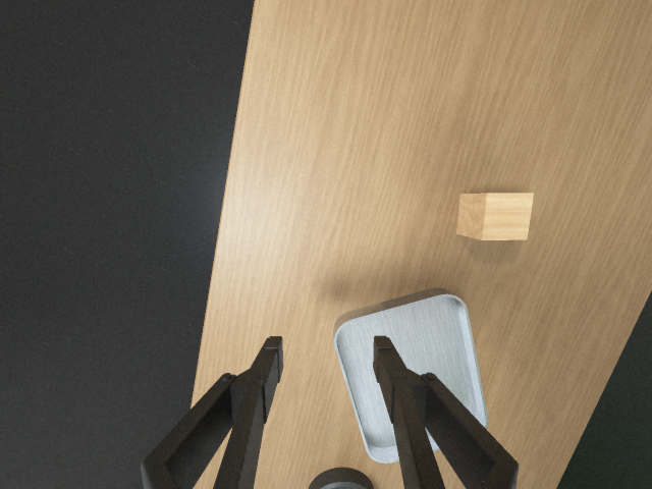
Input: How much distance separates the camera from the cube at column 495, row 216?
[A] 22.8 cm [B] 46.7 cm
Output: A
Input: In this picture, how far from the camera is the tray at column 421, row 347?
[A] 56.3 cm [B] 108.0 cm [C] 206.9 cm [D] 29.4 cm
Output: D
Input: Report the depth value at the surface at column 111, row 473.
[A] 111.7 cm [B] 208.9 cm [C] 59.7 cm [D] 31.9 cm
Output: A
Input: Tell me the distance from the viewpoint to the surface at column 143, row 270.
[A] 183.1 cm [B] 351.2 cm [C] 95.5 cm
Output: C
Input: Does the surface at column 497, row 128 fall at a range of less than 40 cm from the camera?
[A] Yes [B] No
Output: A
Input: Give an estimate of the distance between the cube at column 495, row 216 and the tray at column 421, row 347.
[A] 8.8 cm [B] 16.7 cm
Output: B
